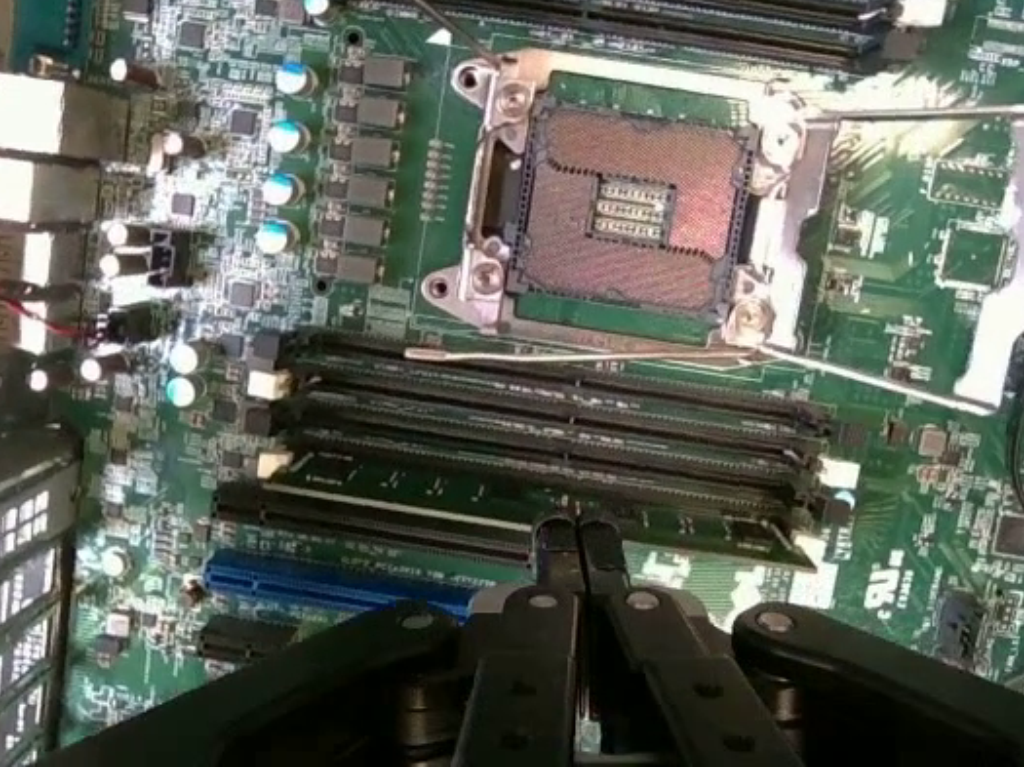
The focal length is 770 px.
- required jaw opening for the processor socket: 0.057 m.
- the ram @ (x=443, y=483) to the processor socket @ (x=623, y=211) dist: 0.085 m.
